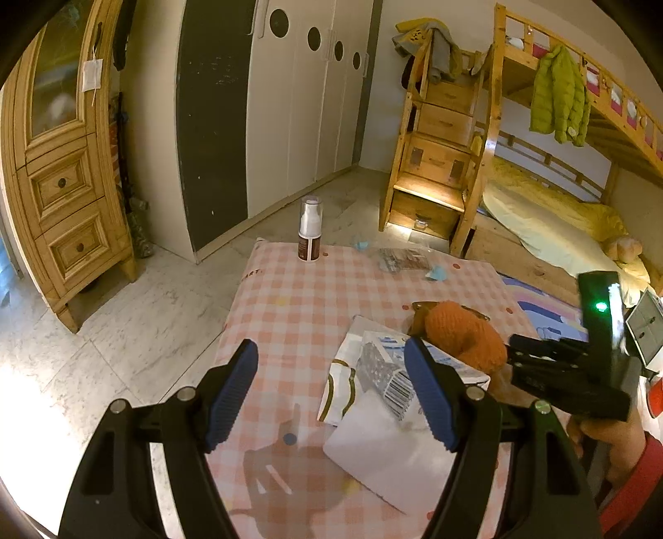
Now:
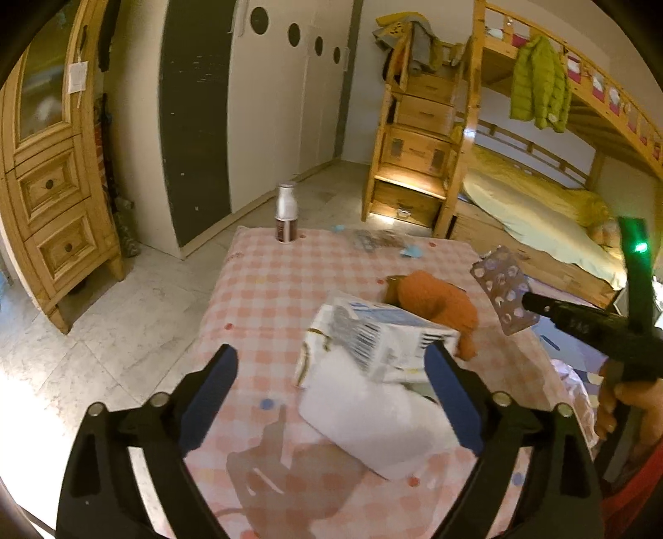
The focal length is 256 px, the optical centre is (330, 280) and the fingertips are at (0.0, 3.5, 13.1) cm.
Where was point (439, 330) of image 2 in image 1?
[473, 377]
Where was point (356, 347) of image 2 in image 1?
[390, 395]
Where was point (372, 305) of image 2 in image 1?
[401, 340]
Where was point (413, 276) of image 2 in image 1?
[441, 306]
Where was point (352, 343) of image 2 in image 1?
[385, 390]
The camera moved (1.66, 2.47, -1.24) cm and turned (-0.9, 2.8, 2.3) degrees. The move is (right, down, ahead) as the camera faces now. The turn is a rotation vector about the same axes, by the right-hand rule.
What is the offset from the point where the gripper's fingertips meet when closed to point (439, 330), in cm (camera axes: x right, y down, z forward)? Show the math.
In image 1: (473, 377)
Lens distortion: too large to triangulate
Estimated depth ≈ 16.1 cm
Right of the camera ≈ 7.4 cm
Down from the camera ≈ 3.4 cm
From the fingertips = (right, down, depth) - fingertips = (7.4, 3.4, 16.1) - (0.0, 3.5, 13.1) = (7.4, -0.1, 3.0) cm
Between the fingers? no
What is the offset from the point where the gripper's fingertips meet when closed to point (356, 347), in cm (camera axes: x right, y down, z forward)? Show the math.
In image 1: (390, 395)
Lens distortion: too large to triangulate
Estimated depth ≈ 16.5 cm
Right of the camera = (x - centre x) · depth / focal length = (356 - 330) · 16.5 / 256 = 1.7 cm
Down from the camera = (y - centre y) · depth / focal length = (347 - 280) · 16.5 / 256 = 4.3 cm
From the fingertips = (right, down, depth) - fingertips = (1.7, 4.3, 16.5) - (0.0, 3.5, 13.1) = (1.7, 0.8, 3.4) cm
Between the fingers? no
